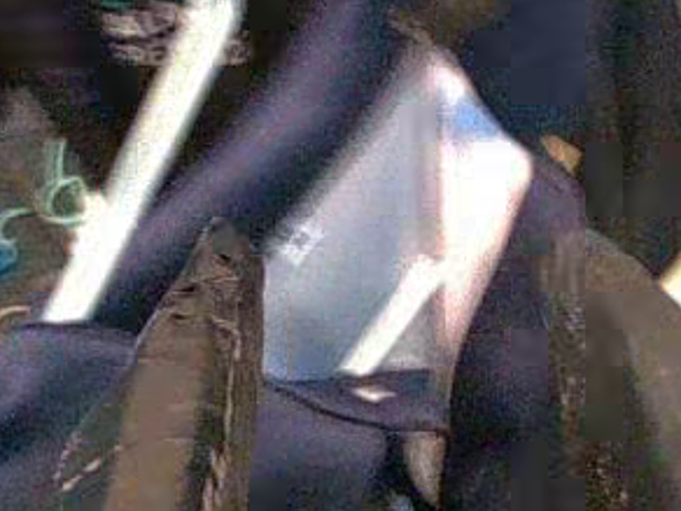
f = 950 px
* **distance camera to the spot at <661, 250>:** 0.550 meters
* **distance camera to the spot at <75, 465>:** 0.073 meters
* **distance camera to the spot at <658, 316>:** 0.085 meters
